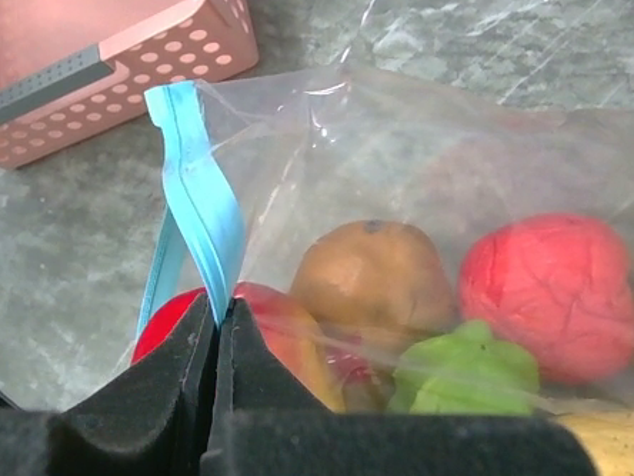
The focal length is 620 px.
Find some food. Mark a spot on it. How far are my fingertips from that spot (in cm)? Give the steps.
Where the fingertips would meet: at (221, 308), depth ≈ 14.9 cm
Food: at (543, 286), depth ≈ 22.7 cm
Forward = object depth - fingertip depth = 22.7 - 14.9 = 7.8 cm
Right of the fingertips ≈ 11.6 cm
Down from the fingertips ≈ 0.2 cm
Straight-line distance = sqrt(forward^2 + right^2 + down^2) = sqrt(7.8^2 + 11.6^2 + 0.2^2) = 14.0 cm
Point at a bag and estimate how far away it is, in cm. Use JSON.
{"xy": [497, 260], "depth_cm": 24.2}
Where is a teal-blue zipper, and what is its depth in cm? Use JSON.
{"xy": [202, 219], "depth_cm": 12.8}
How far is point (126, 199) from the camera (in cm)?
37.9
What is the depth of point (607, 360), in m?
0.219
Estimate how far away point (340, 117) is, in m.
0.329
